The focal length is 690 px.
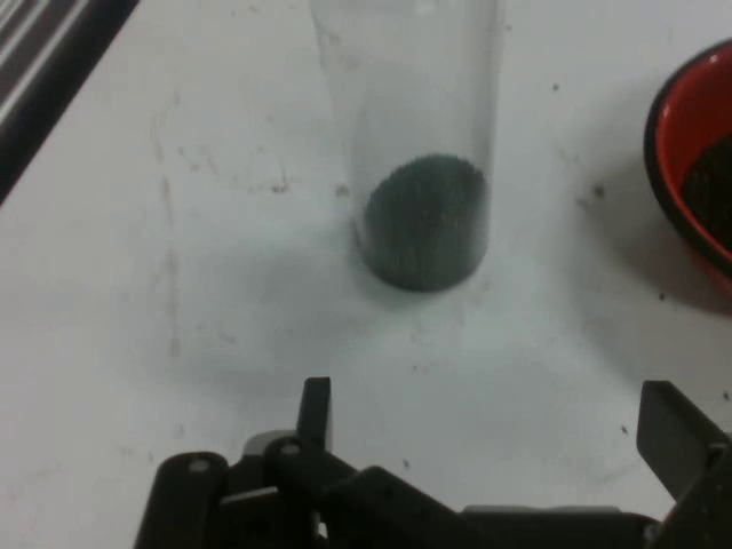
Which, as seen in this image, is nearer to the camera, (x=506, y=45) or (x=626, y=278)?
(x=626, y=278)

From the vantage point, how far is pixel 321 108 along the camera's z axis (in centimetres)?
41.5

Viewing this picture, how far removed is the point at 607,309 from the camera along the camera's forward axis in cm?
32.7

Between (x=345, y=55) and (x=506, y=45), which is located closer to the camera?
(x=345, y=55)

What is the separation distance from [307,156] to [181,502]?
0.31m

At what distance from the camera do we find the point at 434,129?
253 mm

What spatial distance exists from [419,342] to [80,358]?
0.550 feet

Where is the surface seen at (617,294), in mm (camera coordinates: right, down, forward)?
(119, 10, 330)

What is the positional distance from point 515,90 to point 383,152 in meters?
0.17

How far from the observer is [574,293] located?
1.093 ft

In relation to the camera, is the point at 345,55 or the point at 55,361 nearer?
the point at 345,55

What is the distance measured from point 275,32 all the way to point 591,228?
0.24 metres

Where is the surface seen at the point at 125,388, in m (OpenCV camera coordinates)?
(-0.116, 0.055, 0.334)

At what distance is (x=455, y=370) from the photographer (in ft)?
1.05

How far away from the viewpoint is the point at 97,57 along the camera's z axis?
463mm

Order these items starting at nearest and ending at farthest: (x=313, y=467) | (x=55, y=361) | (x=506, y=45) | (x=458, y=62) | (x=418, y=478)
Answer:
1. (x=313, y=467)
2. (x=458, y=62)
3. (x=418, y=478)
4. (x=55, y=361)
5. (x=506, y=45)

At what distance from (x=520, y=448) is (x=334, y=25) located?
189 millimetres

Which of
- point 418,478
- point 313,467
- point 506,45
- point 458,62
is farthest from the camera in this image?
point 506,45

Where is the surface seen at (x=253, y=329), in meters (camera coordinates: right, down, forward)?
(-0.056, 0.028, 0.343)

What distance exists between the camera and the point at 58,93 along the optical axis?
1.740 ft

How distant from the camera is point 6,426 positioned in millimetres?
331

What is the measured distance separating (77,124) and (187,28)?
9.9 cm

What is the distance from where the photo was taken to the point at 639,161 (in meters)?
0.37
